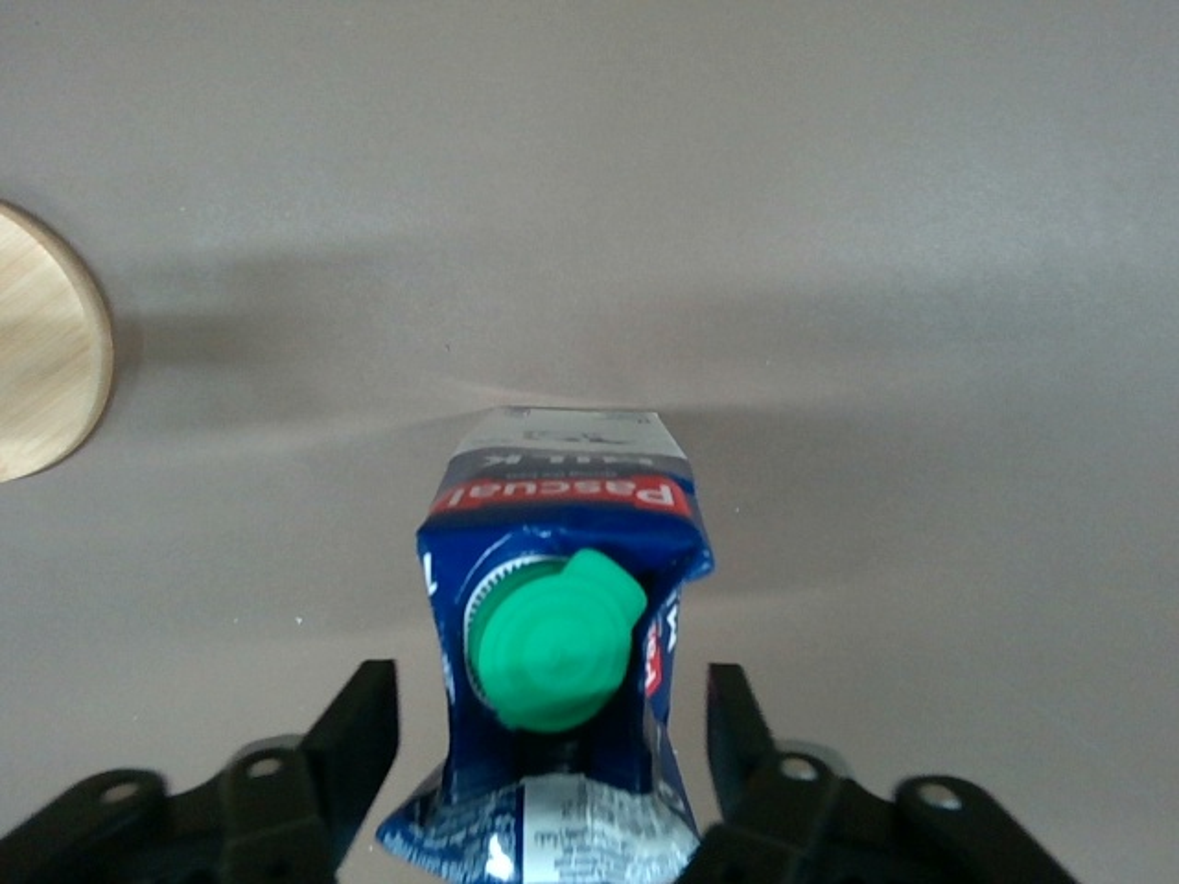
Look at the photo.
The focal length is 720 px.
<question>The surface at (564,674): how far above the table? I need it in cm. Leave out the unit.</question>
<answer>19.9</answer>
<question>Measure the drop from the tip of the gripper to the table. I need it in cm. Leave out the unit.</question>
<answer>17.2</answer>
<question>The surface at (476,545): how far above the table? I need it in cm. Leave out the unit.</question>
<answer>18.9</answer>
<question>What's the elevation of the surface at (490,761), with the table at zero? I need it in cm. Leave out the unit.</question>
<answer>19.7</answer>
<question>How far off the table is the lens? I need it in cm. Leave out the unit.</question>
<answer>32.2</answer>
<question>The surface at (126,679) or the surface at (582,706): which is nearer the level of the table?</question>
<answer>surface at (126,679)</answer>
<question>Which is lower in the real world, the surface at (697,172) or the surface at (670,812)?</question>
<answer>surface at (697,172)</answer>
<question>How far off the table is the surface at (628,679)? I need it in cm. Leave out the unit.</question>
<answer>19.4</answer>
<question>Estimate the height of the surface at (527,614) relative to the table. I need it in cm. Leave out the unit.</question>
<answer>19.7</answer>
